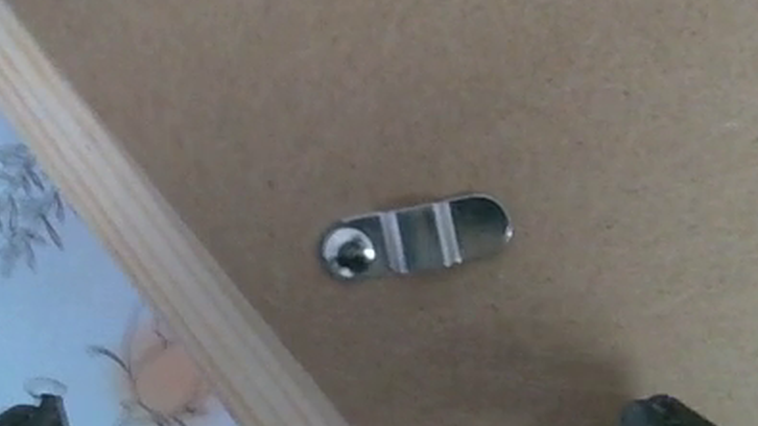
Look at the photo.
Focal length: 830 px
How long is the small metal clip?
2.4 centimeters
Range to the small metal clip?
10.4 centimeters
